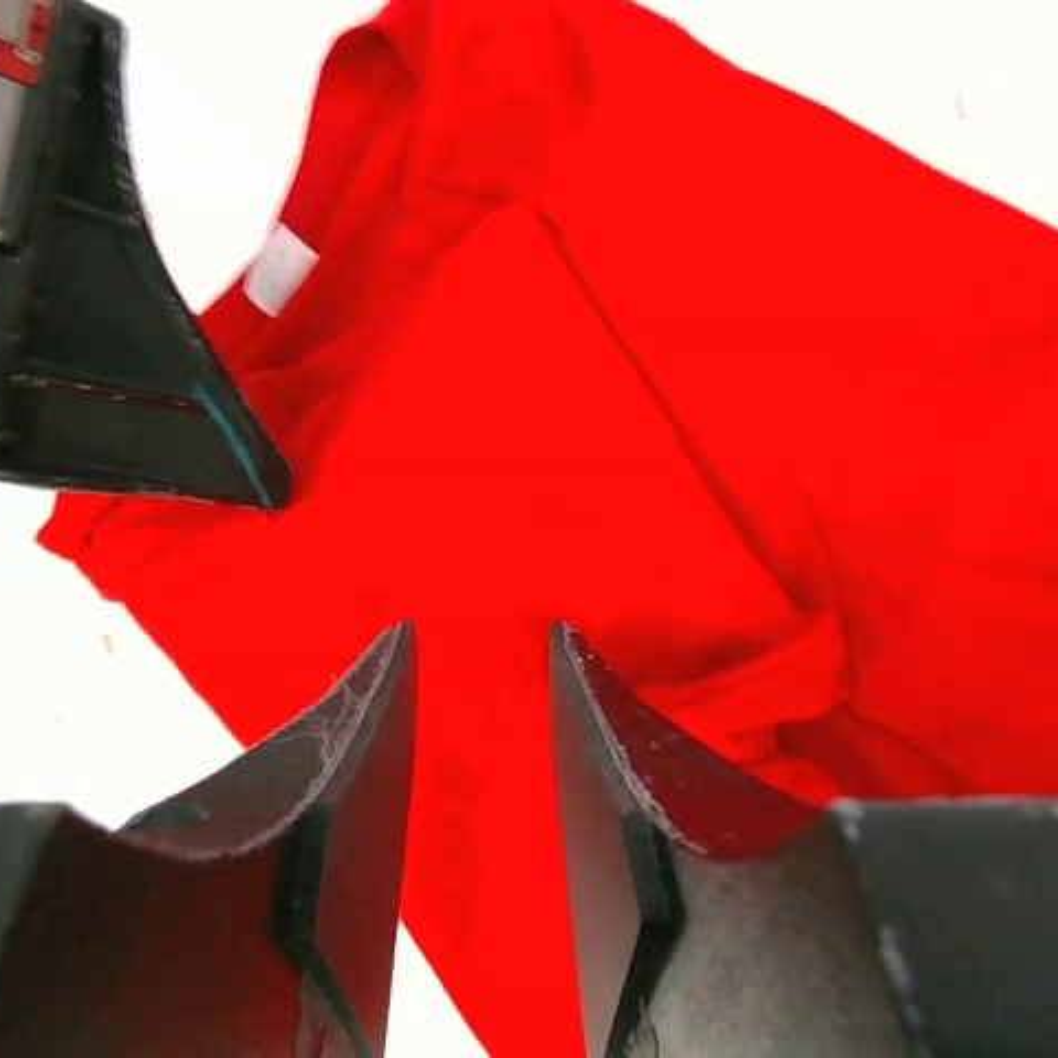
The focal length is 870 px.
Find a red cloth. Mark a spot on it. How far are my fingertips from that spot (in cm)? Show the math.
Where the fingertips would meet: at (480, 651), depth ≈ 14.9 cm
Red cloth: at (644, 358), depth ≈ 23.2 cm
Forward = object depth - fingertip depth = 23.2 - 14.9 = 8.3 cm
Right of the fingertips ≈ 4.3 cm
Down from the fingertips ≈ -6.7 cm
Total distance = √(forward² + right² + down²) = √(8.3² + 4.3² + (-6.7)²) = 11.5 cm
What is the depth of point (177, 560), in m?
0.27
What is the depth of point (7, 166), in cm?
16.0
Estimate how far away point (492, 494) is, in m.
0.23
